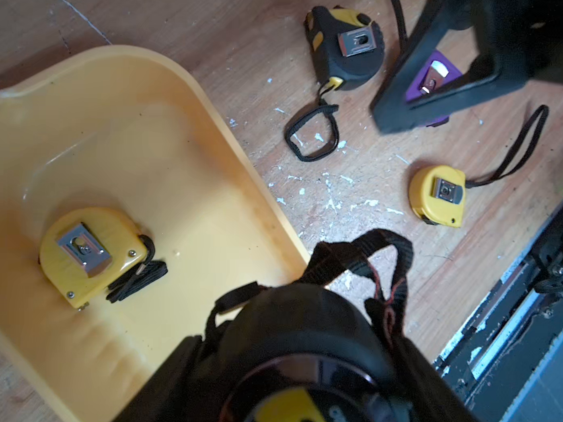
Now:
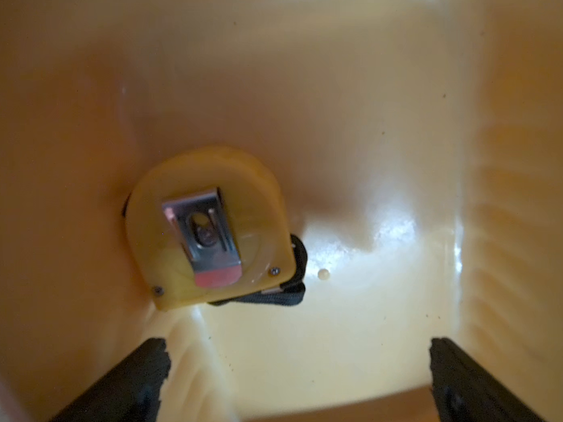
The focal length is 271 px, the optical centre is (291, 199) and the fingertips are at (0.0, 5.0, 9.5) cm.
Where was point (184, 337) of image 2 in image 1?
[103, 331]
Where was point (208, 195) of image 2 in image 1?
[77, 226]
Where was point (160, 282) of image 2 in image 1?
[70, 288]
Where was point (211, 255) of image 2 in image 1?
[92, 258]
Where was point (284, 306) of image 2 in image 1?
[159, 278]
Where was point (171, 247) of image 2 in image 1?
[69, 265]
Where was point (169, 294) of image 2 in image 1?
[77, 293]
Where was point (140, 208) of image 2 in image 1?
[46, 253]
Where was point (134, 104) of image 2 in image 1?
[27, 212]
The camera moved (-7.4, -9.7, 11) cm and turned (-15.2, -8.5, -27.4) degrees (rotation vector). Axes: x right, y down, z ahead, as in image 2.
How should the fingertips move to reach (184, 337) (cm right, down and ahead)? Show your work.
Same point in image 1: (103, 331)
Lens distortion: small
Without the rotation = (103, 331) rotated by (15.2, 8.5, 27.4) degrees = (145, 169)
Disparity in y = 169 − 337 = -168 px
Pixels from centre = 169 − 199 = -30 px
Depth = (focal length × move down − pixels from centre × move ahead) / disparity = (271 × (-9.7) − (-30) × 11) / (-168) = (-2628.7 − (-330)) / (-168) = -2298.7 / (-168) = 13.7 cm
Right of the camera ≈ -5.5 cm
Down from the camera ≈ 6.5 cm
From the fingertips = (right, down, depth) − fingertips = (-5.5, 6.5, 13.7) − (0.0, 5.0, 9.5) = (-5.5, 1.5, 4.2) cm
Is that point where the fingertips would close? no
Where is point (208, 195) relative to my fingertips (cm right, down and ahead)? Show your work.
Same point in image 1: (77, 226)
Lens distortion: small
Without the rotation = (77, 226) rotated by (15.2, 8.5, 27.4) degrees = (153, 68)
Disparity in y = 68 − 195 = -127 px
Pixels from centre = 68 − 199 = -131 px
Depth = (focal length × move down − pixels from centre × move ahead) / disparity = (271 × (-9.7) − (-131) × 11) / (-127) = (-2628.7 − (-1441)) / (-127) = -1187.7 / (-127) = 9.4 cm
Right of the camera = (x − centre x) × depth / focal length = (208 − 291) × 9.4 / 271 = -2.9 cm
Down from the camera = (y − centre y) × depth / focal length = (195 − 199) × 9.4 / 271 = -0.1 cm
From the fingertips = (right, down, depth) − fingertips = (-2.9, -0.1, 9.4) − (0.0, 5.0, 9.5) = (-2.9, -5.1, -0.1) cm
Is that point where the fingertips would close? no
